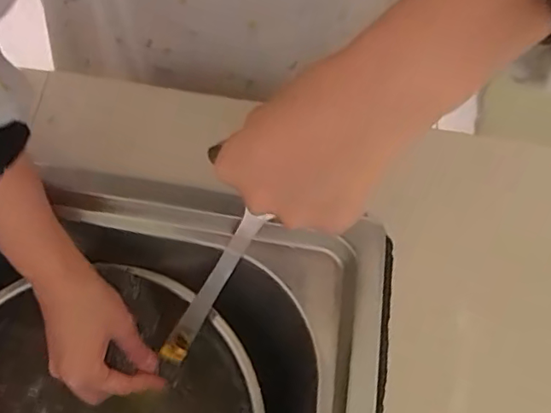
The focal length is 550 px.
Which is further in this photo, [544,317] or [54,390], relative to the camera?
[544,317]

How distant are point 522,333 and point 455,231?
0.140m

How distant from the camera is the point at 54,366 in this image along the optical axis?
371mm

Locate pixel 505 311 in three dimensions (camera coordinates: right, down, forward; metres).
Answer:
(0.232, 0.111, 0.596)

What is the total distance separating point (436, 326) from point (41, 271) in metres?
0.448

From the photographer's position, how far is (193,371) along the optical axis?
1.427ft

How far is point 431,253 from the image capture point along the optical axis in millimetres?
677

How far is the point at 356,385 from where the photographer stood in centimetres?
35.4

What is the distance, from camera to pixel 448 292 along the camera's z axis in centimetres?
64.7

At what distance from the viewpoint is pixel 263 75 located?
47.8 centimetres

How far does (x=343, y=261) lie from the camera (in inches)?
15.64

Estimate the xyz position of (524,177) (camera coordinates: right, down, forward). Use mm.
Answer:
(260, -26, 642)

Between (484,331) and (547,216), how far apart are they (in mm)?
133

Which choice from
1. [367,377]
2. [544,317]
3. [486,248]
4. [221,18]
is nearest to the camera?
[367,377]

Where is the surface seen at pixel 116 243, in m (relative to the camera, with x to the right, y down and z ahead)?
(-0.135, 0.032, 0.453)

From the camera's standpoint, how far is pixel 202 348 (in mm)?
441

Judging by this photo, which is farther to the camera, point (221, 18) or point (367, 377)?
point (221, 18)

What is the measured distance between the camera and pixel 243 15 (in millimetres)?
421

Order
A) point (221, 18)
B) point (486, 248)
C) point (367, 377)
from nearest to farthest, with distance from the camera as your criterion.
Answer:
1. point (367, 377)
2. point (221, 18)
3. point (486, 248)

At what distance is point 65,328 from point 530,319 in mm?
447

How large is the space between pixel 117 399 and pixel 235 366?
0.100m

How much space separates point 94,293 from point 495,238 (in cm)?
44.8

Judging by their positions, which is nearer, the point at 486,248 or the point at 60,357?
the point at 60,357
